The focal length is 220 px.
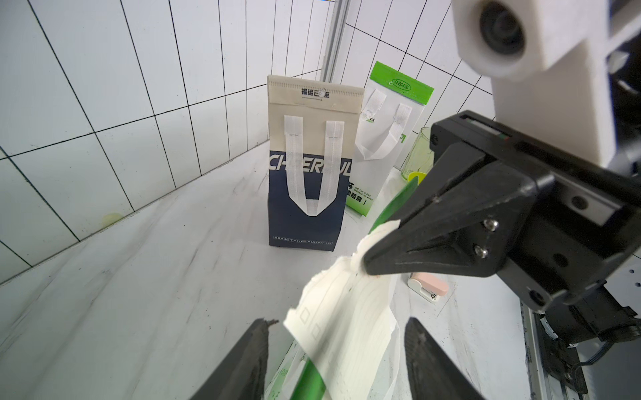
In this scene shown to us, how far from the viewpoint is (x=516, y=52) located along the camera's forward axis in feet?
0.248

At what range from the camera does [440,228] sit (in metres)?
0.109

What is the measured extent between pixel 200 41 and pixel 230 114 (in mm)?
138

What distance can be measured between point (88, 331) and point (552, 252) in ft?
1.459

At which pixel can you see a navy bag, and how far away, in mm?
(305, 193), 336 mm

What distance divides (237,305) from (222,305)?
0.070ft

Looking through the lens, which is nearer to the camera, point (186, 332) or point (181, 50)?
point (186, 332)

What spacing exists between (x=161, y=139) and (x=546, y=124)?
19.19 inches

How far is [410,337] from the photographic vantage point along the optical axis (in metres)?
0.081

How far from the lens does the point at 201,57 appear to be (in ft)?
1.222

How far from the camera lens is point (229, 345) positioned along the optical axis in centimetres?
29.7

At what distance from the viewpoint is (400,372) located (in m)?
0.330

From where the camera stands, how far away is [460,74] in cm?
56.6

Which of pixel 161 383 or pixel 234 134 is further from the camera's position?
pixel 234 134

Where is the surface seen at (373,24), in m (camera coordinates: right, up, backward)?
(0.110, 0.443, -0.601)

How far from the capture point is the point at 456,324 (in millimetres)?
407

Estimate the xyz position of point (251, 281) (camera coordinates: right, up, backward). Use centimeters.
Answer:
(-12.8, -12.0, -35.8)

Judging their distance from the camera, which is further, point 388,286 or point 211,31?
point 211,31
